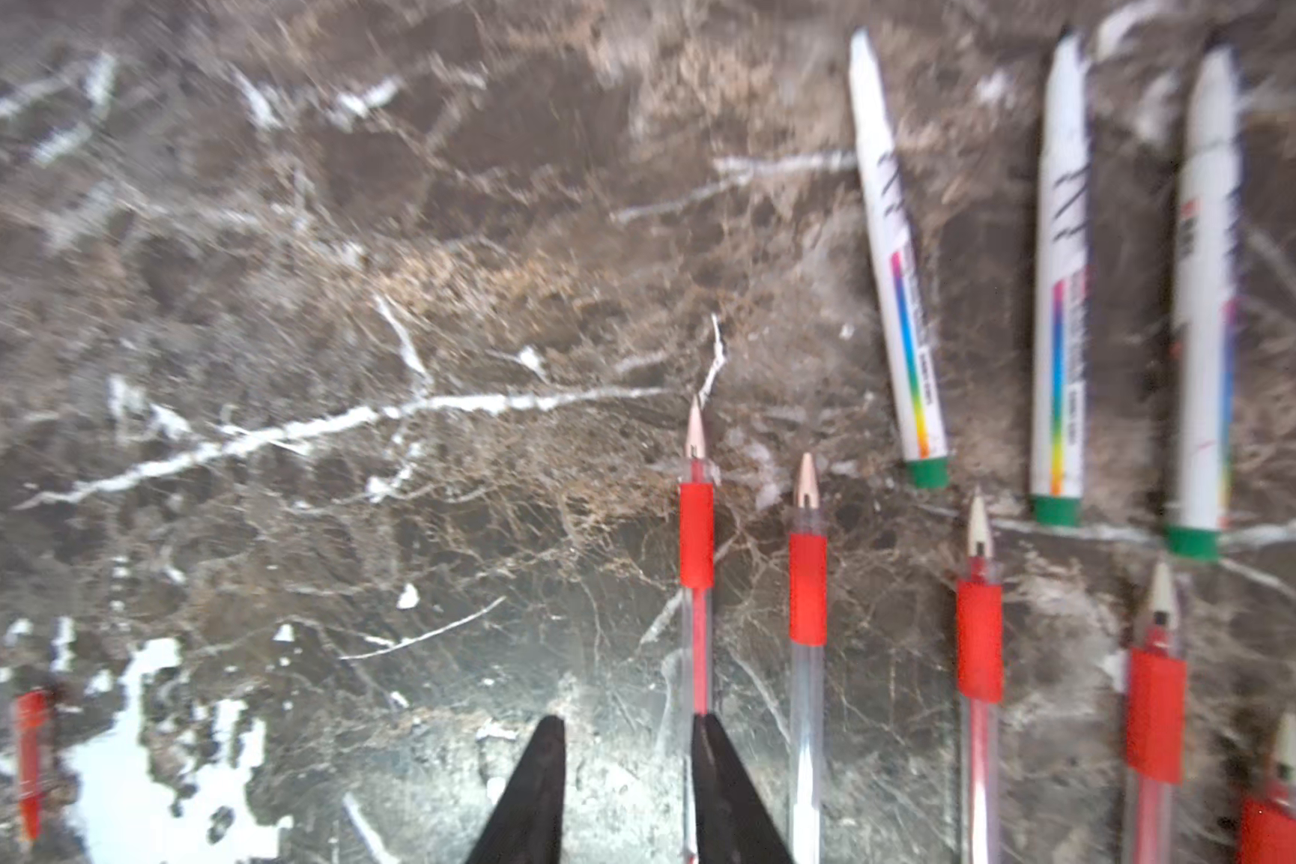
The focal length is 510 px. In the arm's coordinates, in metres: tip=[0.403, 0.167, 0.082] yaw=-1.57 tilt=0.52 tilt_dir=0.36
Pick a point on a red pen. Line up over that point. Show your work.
Red pen: pixel (1156, 656)
Spot straight below the gripper: (661, 587)
Error right in the image ≈ 0.130 m
Error up in the image ≈ -0.007 m
Image right, in the arm's axes = (cos(yaw), sin(yaw)) = (cos(-1.57), sin(-1.57)) = (0.001, -1.000)
Image up, in the arm's axes = (-sin(yaw), cos(yaw)) = (1.000, 0.001)
Move = error right × image right + error up × image up = 0.130 × (0.001, -1.000) + (-0.007) × (1.000, 0.001) = (-0.007, -0.130) m
Target = tip + move = (0.403, 0.167) + (-0.007, -0.130) = (0.396, 0.037) m
Length of the move = √((-0.007)² + (-0.130)²) = 0.130 m
Lined up before the move (within 0.02 m)? 0.130 ≥ 0.02, so no
